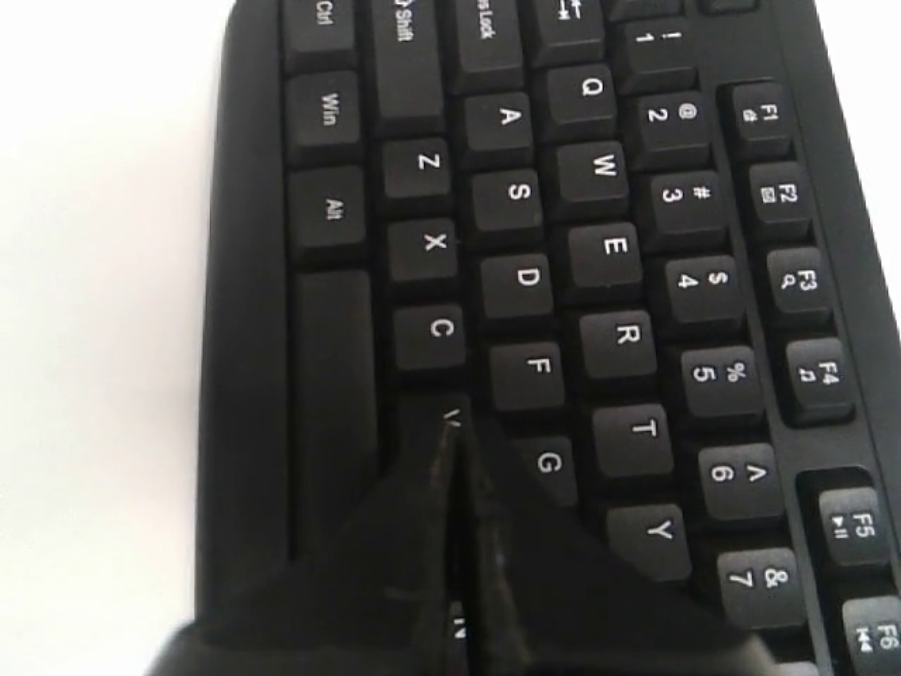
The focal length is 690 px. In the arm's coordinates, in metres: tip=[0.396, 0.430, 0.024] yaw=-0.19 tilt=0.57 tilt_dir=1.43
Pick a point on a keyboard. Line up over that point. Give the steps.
Keyboard: at (565, 252)
Where the gripper would land: (458, 497)
Gap right in the picture ≈ 0.023 m
Gap up in the picture ≈ 0.050 m
Picture right, in the arm's axes = (cos(yaw), sin(yaw)) = (cos(-0.19), sin(-0.19)) = (0.982, -0.189)
Picture up, in the arm's axes = (-sin(yaw), cos(yaw)) = (0.189, 0.982)
Move = gap right × picture right + gap up × picture up = 0.023 × (0.982, -0.189) + 0.050 × (0.189, 0.982) = (0.032, 0.045) m
Goal = tip + move = (0.396, 0.430) + (0.032, 0.045) = (0.428, 0.475) m
Distance to move = √(0.032² + 0.045²) = 0.055 m
Lined up already (within 0.02 m)? 0.055 ≥ 0.02, so no
